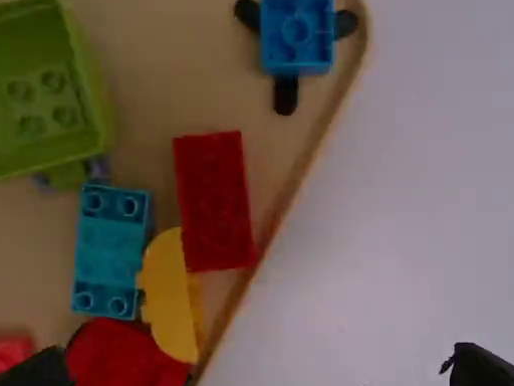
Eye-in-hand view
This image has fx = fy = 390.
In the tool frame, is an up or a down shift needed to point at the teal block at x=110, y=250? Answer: down
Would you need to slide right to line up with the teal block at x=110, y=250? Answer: no
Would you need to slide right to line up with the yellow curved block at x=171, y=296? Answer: no
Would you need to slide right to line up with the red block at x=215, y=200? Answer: no
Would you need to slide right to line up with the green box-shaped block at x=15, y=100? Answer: no
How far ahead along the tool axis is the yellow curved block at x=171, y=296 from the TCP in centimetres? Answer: 8 cm
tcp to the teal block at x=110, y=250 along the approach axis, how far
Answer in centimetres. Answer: 9 cm
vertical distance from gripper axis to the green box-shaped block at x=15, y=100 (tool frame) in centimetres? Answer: 5 cm up
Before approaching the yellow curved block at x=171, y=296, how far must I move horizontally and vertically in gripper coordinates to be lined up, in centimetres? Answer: 4 cm left; 4 cm down
